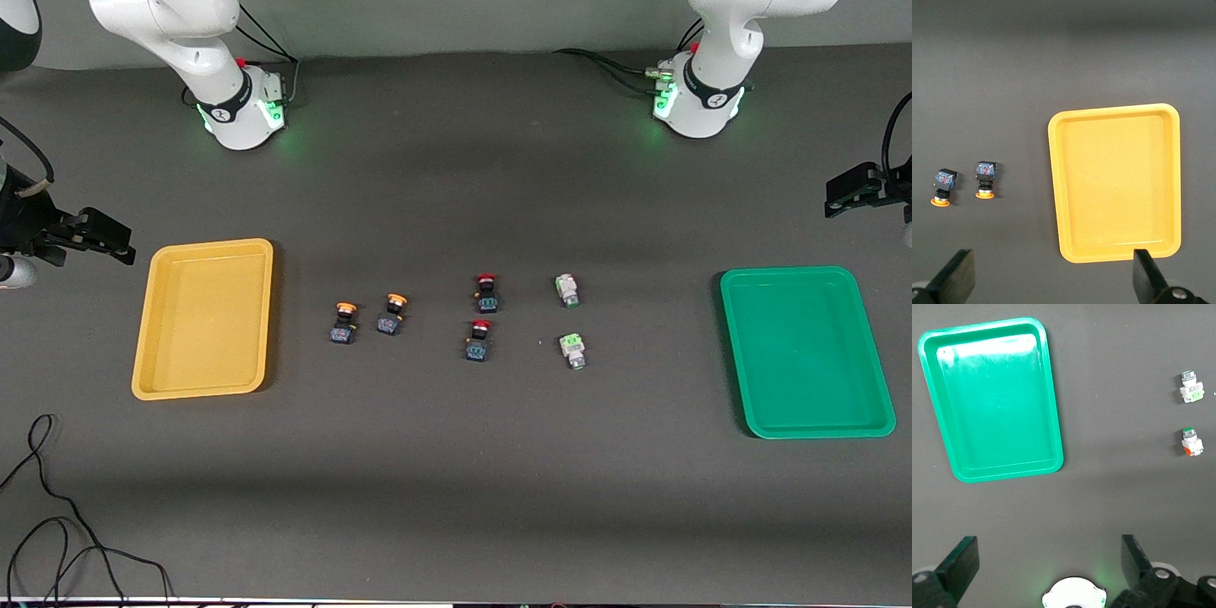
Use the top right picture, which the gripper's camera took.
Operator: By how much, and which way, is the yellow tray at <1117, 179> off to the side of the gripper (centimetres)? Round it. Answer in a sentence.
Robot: Measured sideways from the fingers, the position of the yellow tray at <1117, 179> is 13 centimetres to the right.
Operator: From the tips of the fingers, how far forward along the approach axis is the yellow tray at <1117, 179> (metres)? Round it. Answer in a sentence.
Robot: Along where the gripper points, the separation between its tips and the yellow tray at <1117, 179> is 0.43 metres.
